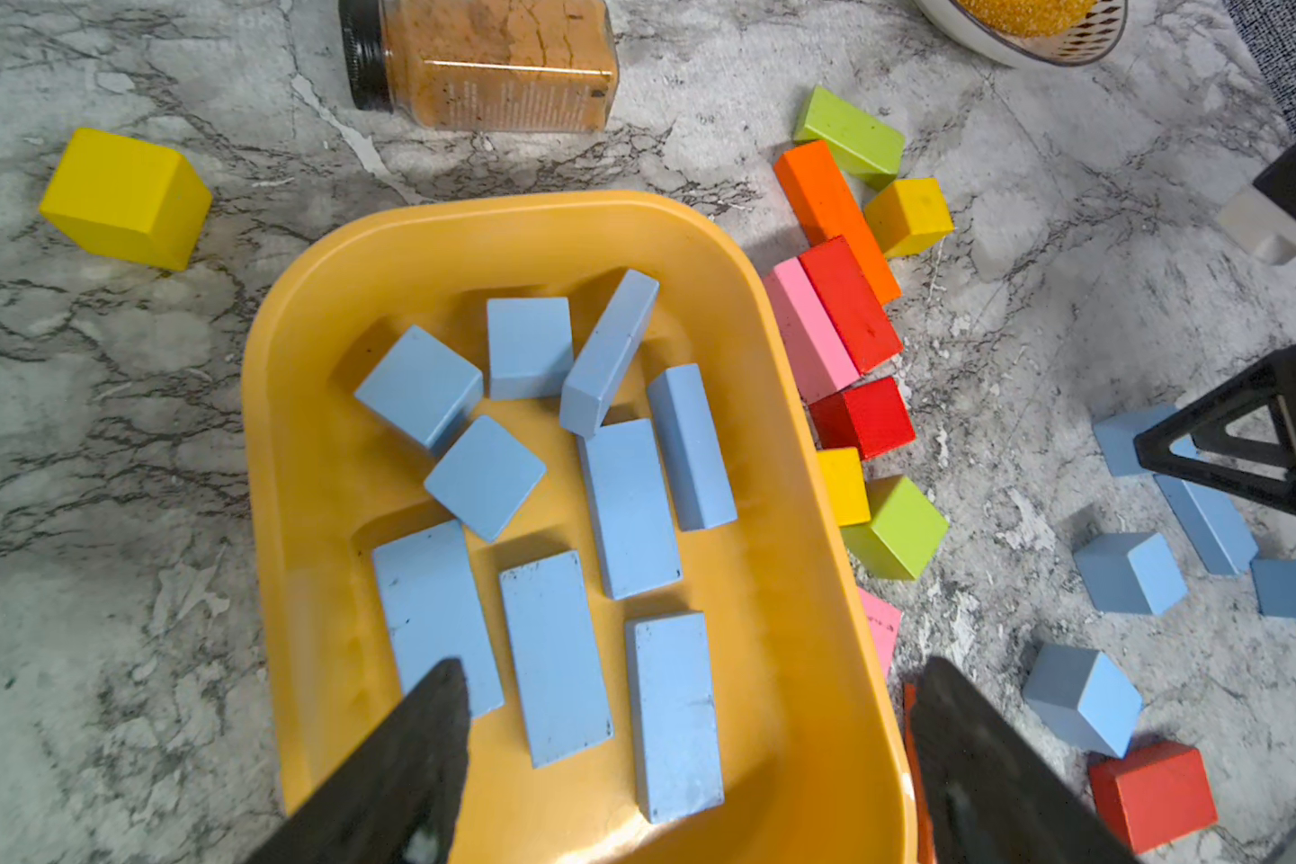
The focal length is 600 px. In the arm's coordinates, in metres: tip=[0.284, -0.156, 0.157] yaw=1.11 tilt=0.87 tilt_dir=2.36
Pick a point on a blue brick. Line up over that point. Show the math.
Blue brick: pixel (558, 669)
Going straight down, the gripper lands at: (554, 624)
Gap right in the image ≈ 0.002 m
Gap up in the image ≈ -0.013 m
Image right, in the arm's axes = (cos(yaw), sin(yaw)) = (cos(1.11), sin(1.11)) = (0.445, 0.896)
Image up, in the arm's axes = (-sin(yaw), cos(yaw)) = (-0.896, 0.445)
Move = gap right × image right + gap up × image up = 0.002 × (0.445, 0.896) + (-0.013) × (-0.896, 0.445) = (0.013, -0.004) m
Goal = tip + move = (0.284, -0.156) + (0.013, -0.004) = (0.297, -0.160) m
Length of the move = √(0.013² + (-0.004)²) = 0.014 m
Lined up already (within 0.02 m)? 0.014 < 0.02, so yes
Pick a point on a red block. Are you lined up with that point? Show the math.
Red block: pixel (1152, 789)
Going straight down, the gripper lands at: (554, 624)
Gap right in the image ≈ 0.274 m
Gap up in the image ≈ -0.074 m
Image right, in the arm's axes = (cos(yaw), sin(yaw)) = (cos(1.11), sin(1.11)) = (0.445, 0.896)
Image up, in the arm's axes = (-sin(yaw), cos(yaw)) = (-0.896, 0.445)
Move = gap right × image right + gap up × image up = 0.274 × (0.445, 0.896) + (-0.074) × (-0.896, 0.445) = (0.188, 0.213) m
Goal = tip + move = (0.284, -0.156) + (0.188, 0.213) = (0.472, 0.057) m
Length of the move = √(0.188² + 0.213²) = 0.284 m
Lined up (within 0.02 m)? 0.284 ≥ 0.02, so no
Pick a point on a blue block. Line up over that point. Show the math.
Blue block: pixel (433, 610)
Going straight down, the gripper lands at: (554, 624)
Gap right in the image ≈ -0.039 m
Gap up in the image ≈ 0.005 m
Image right, in the arm's axes = (cos(yaw), sin(yaw)) = (cos(1.11), sin(1.11)) = (0.445, 0.896)
Image up, in the arm's axes = (-sin(yaw), cos(yaw)) = (-0.896, 0.445)
Move = gap right × image right + gap up × image up = -0.039 × (0.445, 0.896) + 0.005 × (-0.896, 0.445) = (-0.022, -0.033) m
Goal = tip + move = (0.284, -0.156) + (-0.022, -0.033) = (0.262, -0.189) m
Length of the move = √((-0.022)² + (-0.033)²) = 0.040 m
Lined up already (within 0.02 m)? 0.040 ≥ 0.02, so no
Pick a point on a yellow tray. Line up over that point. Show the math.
Yellow tray: pixel (817, 808)
Going straight down, the gripper lands at: (554, 624)
Gap right in the image ≈ 0.096 m
Gap up in the image ≈ -0.059 m
Image right, in the arm's axes = (cos(yaw), sin(yaw)) = (cos(1.11), sin(1.11)) = (0.445, 0.896)
Image up, in the arm's axes = (-sin(yaw), cos(yaw)) = (-0.896, 0.445)
Move = gap right × image right + gap up × image up = 0.096 × (0.445, 0.896) + (-0.059) × (-0.896, 0.445) = (0.096, 0.060) m
Goal = tip + move = (0.284, -0.156) + (0.096, 0.060) = (0.380, -0.096) m
Length of the move = √(0.096² + 0.060²) = 0.113 m
Lined up already (within 0.02 m)? 0.113 ≥ 0.02, so no
